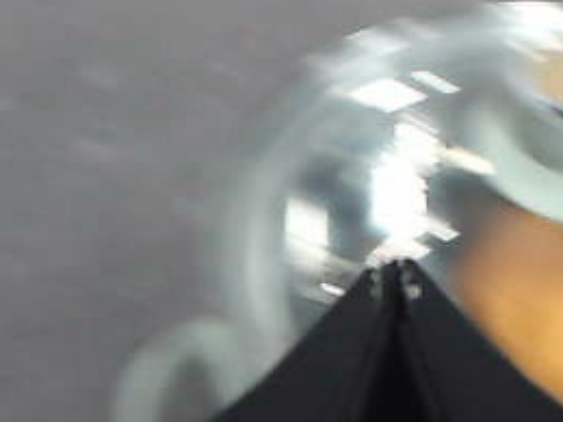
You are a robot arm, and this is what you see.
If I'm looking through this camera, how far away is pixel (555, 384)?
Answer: 31.8 cm.
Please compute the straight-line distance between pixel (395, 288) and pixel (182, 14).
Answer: 57.7 cm.
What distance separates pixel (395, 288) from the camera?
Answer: 12.2 cm.
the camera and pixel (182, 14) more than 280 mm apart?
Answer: Yes.
